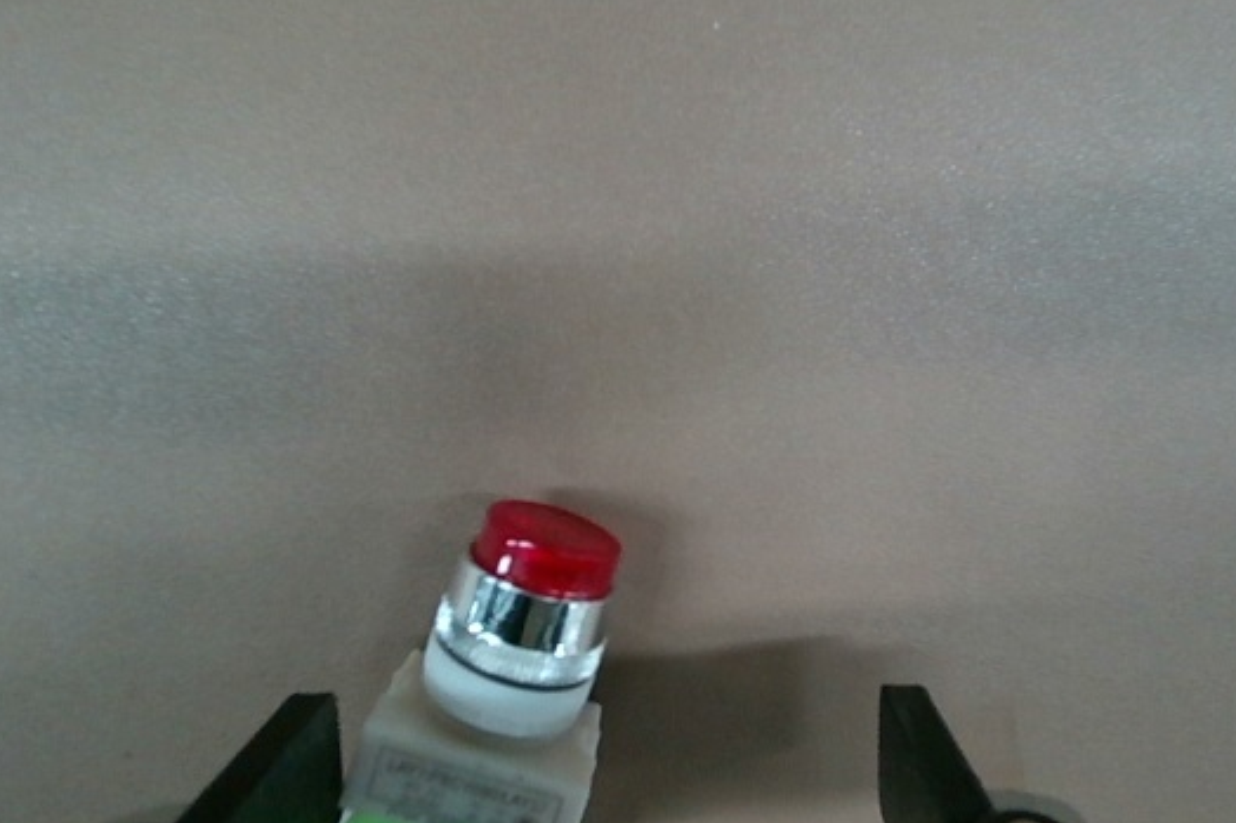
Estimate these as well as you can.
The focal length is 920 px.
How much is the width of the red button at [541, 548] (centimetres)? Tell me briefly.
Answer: About 2.3 cm.
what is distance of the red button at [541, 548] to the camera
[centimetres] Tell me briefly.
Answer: Close to 14.4 cm.
